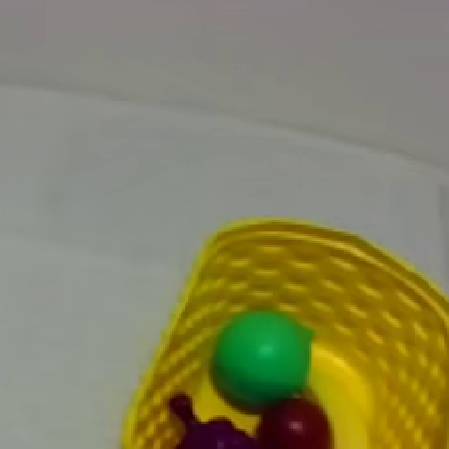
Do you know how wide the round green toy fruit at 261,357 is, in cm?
Around 6.2cm

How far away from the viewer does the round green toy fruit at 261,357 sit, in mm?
Around 425mm

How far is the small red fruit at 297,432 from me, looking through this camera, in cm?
Around 41.7cm

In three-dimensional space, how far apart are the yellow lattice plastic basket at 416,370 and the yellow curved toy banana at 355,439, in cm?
Around 6.2cm

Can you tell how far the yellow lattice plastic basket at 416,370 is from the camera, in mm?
Around 438mm

